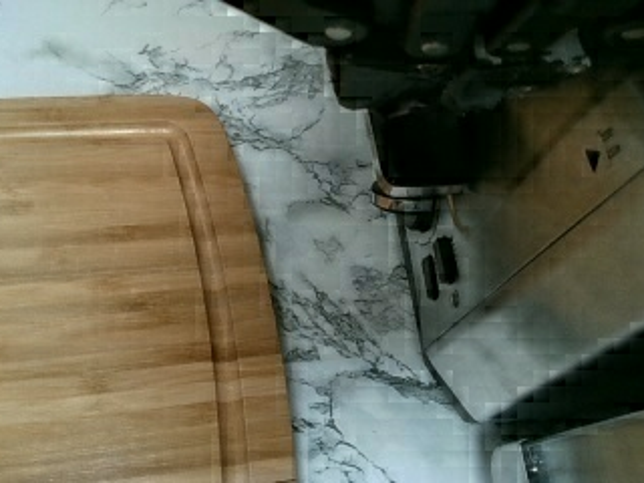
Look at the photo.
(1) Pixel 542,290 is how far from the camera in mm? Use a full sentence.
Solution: Pixel 542,290 has a depth from the camera of 162 mm.
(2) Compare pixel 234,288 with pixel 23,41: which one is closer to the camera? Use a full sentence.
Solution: Weighing pixel 234,288 against pixel 23,41 for camera distance, the nearer is pixel 234,288.
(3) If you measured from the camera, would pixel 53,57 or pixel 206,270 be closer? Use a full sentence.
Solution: Measured from the camera, the closer of pixel 53,57 and pixel 206,270 is pixel 206,270.
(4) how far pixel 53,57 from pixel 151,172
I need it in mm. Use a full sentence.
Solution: The direct distance between pixel 53,57 and pixel 151,172 works out to 95 mm.
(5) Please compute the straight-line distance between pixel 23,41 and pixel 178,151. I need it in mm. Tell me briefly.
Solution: Straight-line distance, pixel 23,41 to pixel 178,151: 111 mm.
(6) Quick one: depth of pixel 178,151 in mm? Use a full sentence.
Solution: The camera is separated from pixel 178,151 by 265 mm.
